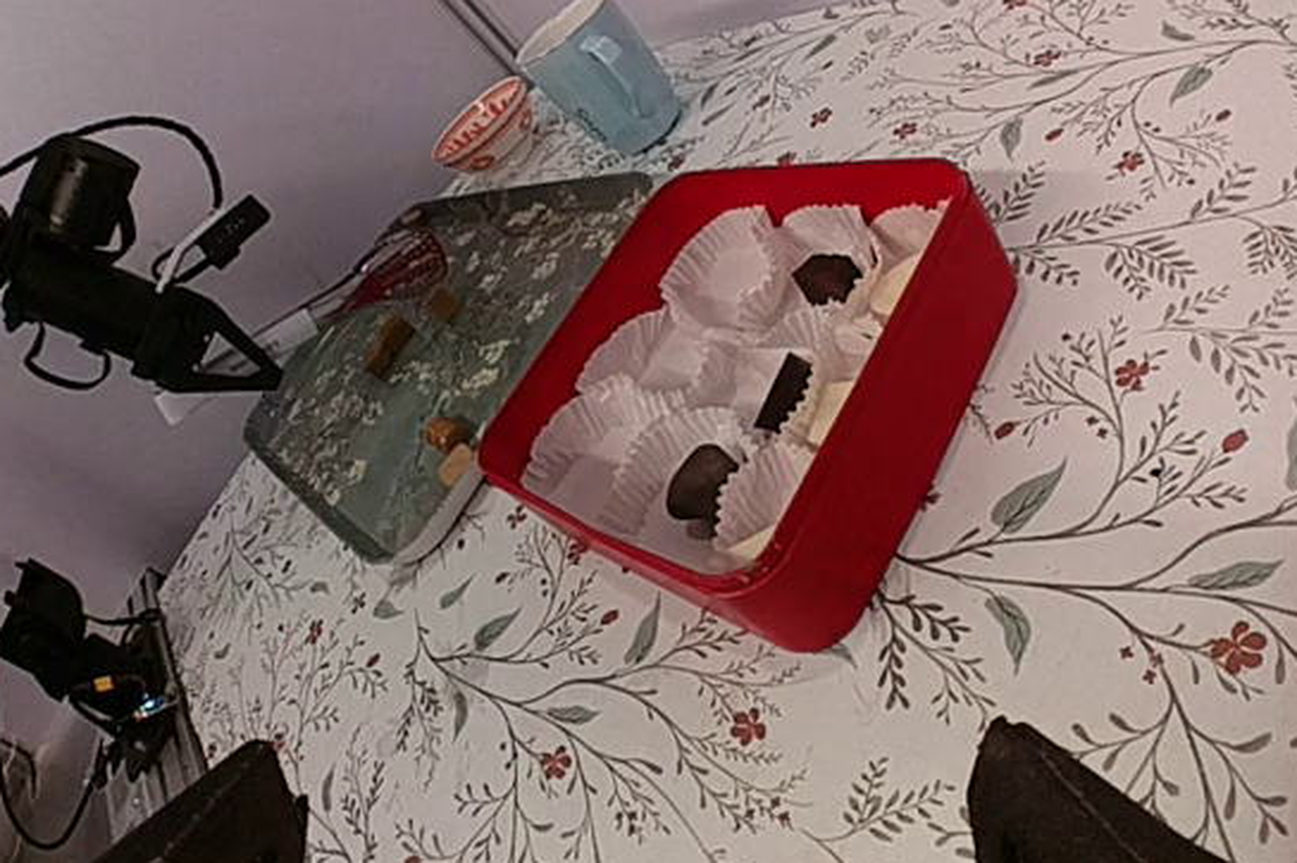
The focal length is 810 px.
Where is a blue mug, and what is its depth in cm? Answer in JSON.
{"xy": [587, 58], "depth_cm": 51.8}
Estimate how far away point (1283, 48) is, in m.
0.266
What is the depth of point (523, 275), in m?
0.580
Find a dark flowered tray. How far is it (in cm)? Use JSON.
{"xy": [339, 432], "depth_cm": 62.0}
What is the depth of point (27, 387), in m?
0.666
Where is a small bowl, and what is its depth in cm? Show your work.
Pixel: (492, 129)
Endpoints: (453, 168), (530, 101)
Apparent size = sqrt((530 - 453)**2 + (168 - 101)**2) = 102 px
True size ~ 9.5 cm
Depth = focal length * true size / apparent size = 810 * 9.5 / 102 = 75.4 cm
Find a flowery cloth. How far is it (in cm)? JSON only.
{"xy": [544, 759], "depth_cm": 30.6}
